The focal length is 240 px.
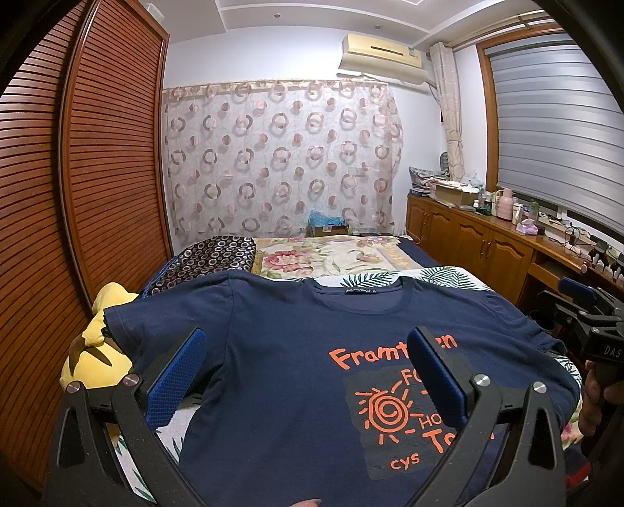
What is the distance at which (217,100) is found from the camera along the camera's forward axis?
1.621 meters

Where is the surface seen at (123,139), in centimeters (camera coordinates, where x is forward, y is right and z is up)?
(64.8, -72.0, 48.6)

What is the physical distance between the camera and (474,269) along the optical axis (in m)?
1.381

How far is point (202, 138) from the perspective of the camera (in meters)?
1.739

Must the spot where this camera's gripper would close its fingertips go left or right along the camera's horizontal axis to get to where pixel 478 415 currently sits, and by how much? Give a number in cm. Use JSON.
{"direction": "right", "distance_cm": 4.9}

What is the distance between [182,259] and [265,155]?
68.30 inches

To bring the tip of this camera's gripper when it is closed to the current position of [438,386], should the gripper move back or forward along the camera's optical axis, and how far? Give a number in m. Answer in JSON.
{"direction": "back", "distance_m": 0.060}

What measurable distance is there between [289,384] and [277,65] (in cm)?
229.5

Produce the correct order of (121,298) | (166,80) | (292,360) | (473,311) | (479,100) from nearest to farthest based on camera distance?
(292,360) < (473,311) < (121,298) < (479,100) < (166,80)

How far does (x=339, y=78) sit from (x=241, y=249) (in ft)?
6.814

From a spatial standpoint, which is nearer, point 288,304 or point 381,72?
point 288,304

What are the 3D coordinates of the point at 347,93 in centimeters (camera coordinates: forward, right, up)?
(173.2, 36.5, 150.3)

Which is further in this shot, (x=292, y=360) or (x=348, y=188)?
(x=348, y=188)

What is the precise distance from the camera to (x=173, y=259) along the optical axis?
411 mm

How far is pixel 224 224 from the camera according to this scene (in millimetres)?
2059

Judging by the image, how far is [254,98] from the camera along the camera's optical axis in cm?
167.2

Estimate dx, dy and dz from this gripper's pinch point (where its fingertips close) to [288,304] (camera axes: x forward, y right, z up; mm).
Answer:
(250, -29, -31)

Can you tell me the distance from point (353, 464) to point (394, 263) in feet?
3.734

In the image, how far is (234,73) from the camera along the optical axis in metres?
1.557

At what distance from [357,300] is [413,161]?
2.146 metres

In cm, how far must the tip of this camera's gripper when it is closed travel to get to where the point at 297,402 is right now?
14.6

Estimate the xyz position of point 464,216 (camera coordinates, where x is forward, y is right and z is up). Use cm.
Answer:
(143.9, 113.4, 32.9)

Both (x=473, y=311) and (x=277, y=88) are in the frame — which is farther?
(x=277, y=88)

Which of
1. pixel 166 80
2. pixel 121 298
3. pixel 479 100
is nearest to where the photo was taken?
pixel 121 298

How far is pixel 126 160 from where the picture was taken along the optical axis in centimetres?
70.9

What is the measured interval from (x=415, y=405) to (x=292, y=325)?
0.200 meters

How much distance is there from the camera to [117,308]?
0.778 feet
